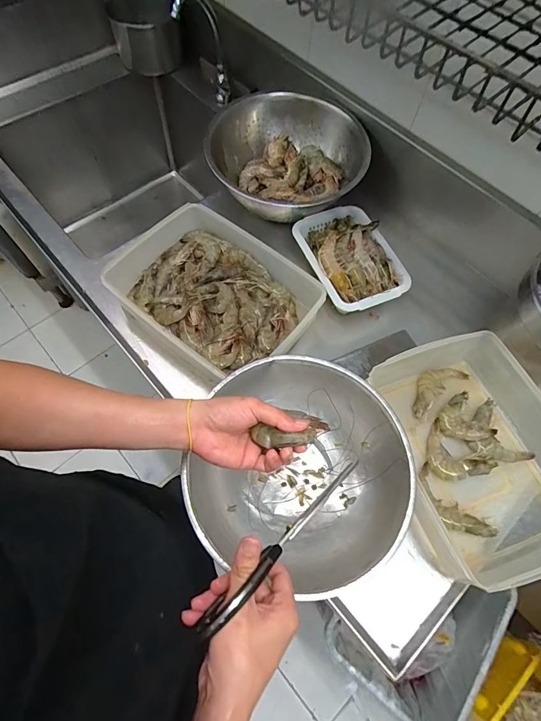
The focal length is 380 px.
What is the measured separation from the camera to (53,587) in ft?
0.715

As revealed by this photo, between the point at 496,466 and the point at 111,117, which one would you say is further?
the point at 111,117

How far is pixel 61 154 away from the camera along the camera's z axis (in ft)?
3.780

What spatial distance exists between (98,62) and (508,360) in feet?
4.314

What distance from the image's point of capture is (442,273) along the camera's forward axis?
0.810m

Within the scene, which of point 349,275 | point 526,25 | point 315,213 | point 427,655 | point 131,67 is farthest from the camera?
point 131,67

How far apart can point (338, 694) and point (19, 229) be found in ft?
5.811

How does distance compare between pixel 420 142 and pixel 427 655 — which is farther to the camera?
pixel 427 655

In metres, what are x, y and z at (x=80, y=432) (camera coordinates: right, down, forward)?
(-0.204, 0.077, 0.409)

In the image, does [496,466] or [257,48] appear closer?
[496,466]

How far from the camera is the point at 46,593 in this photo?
21.4 centimetres

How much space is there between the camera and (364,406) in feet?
1.997

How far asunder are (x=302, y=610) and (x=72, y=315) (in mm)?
1498

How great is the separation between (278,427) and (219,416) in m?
0.068

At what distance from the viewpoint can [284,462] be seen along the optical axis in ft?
1.431

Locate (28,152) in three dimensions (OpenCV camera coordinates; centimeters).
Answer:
(-69.6, -59.7, 109.7)

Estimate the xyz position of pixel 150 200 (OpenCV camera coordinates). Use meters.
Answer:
(-0.434, -0.582, 1.383)

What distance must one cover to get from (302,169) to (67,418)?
737mm

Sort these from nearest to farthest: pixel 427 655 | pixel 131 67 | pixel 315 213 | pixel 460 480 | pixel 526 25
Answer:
pixel 526 25 → pixel 460 480 → pixel 315 213 → pixel 427 655 → pixel 131 67

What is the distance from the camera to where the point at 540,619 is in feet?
3.404

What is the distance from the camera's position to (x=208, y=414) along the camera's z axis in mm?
432

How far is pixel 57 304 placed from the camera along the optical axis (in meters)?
1.672

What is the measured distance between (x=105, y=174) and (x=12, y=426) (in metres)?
1.158
